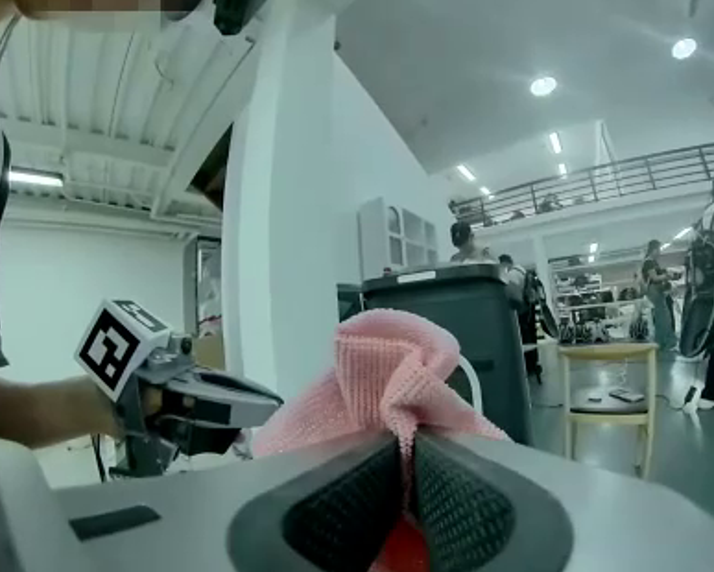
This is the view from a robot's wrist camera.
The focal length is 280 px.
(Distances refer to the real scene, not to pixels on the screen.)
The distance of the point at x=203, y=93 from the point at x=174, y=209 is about 1.76 m.
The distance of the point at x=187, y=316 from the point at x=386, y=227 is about 1.89 m.
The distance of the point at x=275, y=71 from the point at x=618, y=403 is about 1.87 m.
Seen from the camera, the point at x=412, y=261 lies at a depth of 2.56 m.
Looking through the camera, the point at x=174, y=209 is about 2.95 m away.
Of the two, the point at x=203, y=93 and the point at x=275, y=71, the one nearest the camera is the point at x=275, y=71.
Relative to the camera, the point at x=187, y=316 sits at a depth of 2.36 m.
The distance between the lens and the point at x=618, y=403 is 0.79 m.
